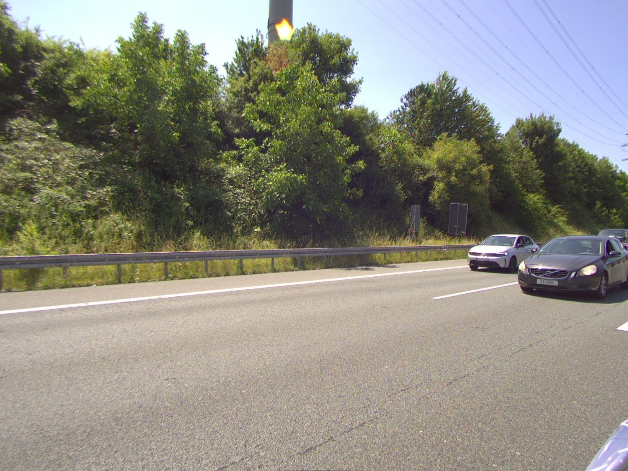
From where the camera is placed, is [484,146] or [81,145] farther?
[484,146]

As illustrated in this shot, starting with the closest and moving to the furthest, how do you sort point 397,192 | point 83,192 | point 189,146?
1. point 83,192
2. point 189,146
3. point 397,192

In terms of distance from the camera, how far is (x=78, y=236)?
523 inches

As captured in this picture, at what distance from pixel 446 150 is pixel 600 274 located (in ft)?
74.8

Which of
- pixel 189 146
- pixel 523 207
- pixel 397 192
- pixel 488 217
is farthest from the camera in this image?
pixel 523 207

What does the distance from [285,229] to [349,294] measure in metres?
11.6

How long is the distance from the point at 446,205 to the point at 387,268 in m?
15.9

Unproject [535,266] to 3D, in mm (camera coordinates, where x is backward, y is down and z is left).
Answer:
(-9297, 723, -5341)

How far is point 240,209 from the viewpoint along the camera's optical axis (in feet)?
63.8

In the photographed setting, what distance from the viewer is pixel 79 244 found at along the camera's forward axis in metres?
12.8

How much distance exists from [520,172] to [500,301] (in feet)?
150

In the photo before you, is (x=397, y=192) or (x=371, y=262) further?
(x=397, y=192)

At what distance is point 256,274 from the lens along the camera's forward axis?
1293cm

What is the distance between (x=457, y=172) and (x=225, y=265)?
22028mm

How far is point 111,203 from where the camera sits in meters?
15.2

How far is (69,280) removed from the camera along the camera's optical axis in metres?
10.6

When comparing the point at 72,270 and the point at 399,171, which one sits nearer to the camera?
the point at 72,270

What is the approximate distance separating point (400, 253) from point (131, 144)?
14.4m

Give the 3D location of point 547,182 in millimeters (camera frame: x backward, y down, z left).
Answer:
(-55168, -7279, -33464)

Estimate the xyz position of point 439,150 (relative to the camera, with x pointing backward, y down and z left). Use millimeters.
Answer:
(-30372, -6416, -9848)

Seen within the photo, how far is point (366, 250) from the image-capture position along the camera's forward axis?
18.1 m

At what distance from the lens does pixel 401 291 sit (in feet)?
31.6

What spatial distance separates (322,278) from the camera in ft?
39.4
